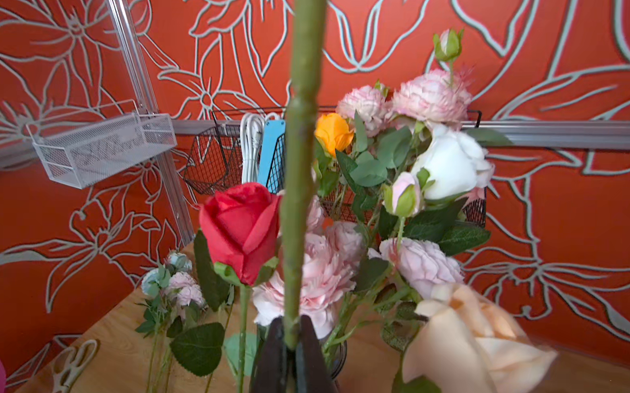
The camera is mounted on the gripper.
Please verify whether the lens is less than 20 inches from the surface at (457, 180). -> Yes.
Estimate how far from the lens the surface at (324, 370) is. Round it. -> It's roughly 3 inches from the lens.
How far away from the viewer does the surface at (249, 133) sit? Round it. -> Looks like 21 inches.
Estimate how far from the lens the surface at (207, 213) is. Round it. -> Somewhere near 6 inches.
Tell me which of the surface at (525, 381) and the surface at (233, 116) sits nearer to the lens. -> Closer: the surface at (525, 381)
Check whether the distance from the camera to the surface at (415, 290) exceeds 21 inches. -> No.
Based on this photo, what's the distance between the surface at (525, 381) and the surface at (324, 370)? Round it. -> Around 3 inches.
